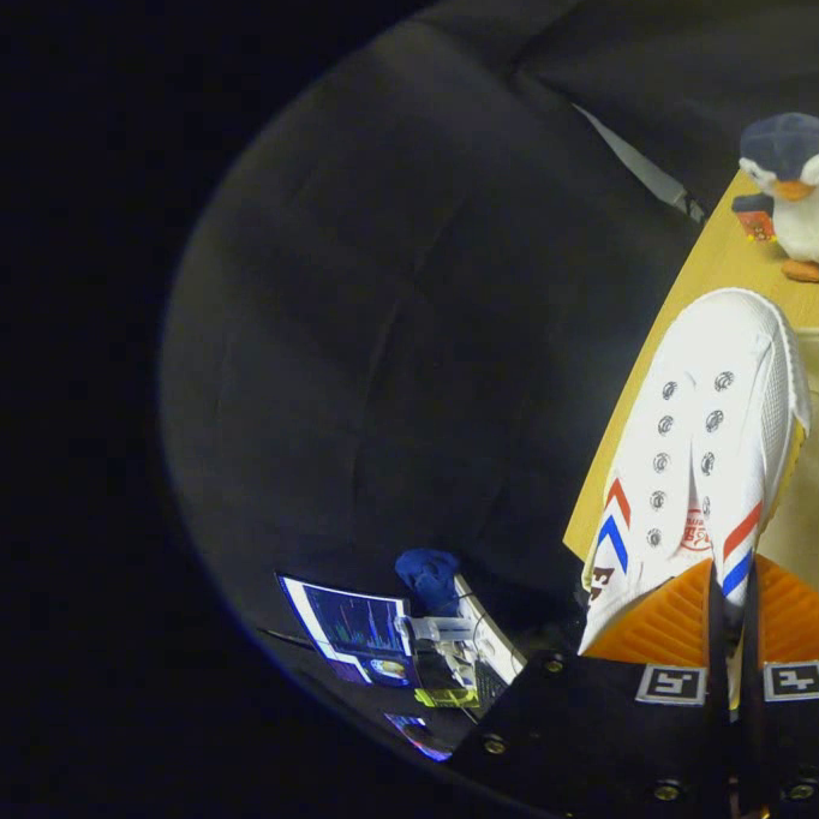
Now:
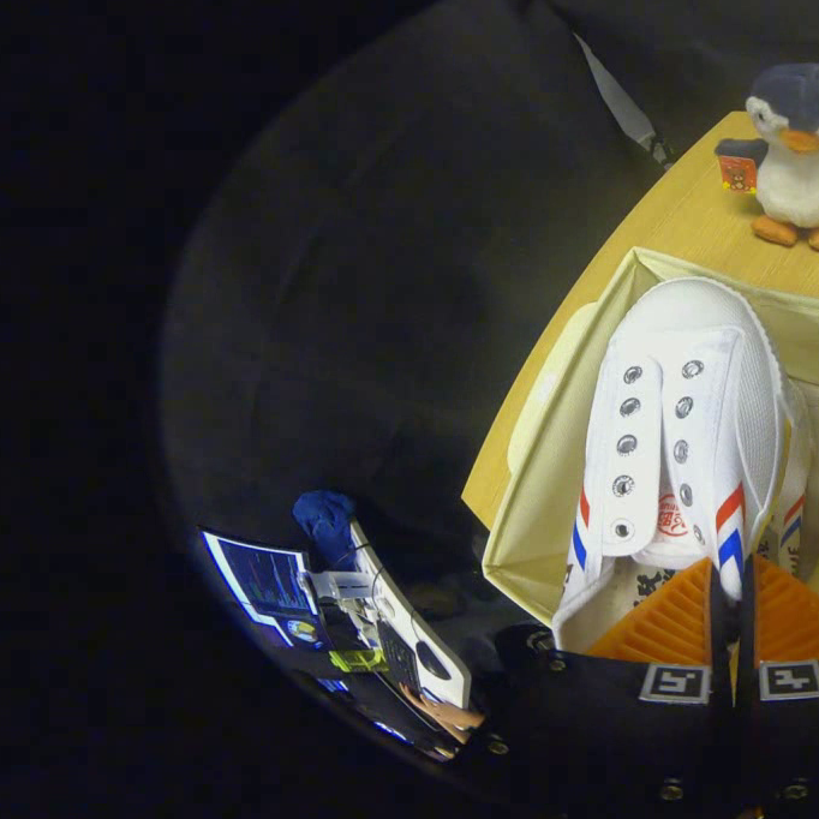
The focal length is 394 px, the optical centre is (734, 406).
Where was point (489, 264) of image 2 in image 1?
[562, 335]
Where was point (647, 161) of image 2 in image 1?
[686, 221]
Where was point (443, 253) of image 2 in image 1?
[517, 329]
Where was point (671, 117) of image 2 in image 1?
[692, 176]
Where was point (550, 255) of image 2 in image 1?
[617, 320]
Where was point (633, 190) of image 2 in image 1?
[679, 250]
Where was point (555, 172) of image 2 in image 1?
[603, 244]
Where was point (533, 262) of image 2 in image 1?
[603, 329]
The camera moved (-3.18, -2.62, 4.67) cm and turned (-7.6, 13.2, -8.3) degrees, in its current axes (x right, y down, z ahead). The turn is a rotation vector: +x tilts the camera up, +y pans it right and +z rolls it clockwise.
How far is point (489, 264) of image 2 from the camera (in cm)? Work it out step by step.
Same point in image 1: (562, 335)
Lens distortion: too large to triangulate
Estimated depth ≈ 66.3 cm
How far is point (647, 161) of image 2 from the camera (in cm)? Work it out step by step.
Same point in image 1: (686, 221)
Lens distortion: too large to triangulate
Estimated depth ≈ 82.8 cm
